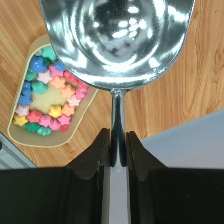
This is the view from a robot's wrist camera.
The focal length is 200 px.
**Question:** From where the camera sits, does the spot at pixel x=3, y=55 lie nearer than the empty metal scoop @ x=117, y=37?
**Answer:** No

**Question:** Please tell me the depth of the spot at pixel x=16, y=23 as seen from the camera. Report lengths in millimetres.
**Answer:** 252 millimetres

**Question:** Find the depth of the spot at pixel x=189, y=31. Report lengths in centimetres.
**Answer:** 32.1 centimetres

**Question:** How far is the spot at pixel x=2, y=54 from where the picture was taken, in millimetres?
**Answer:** 273 millimetres

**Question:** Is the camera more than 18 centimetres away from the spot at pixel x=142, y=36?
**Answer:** No

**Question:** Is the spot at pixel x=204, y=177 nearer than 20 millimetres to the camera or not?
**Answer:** No

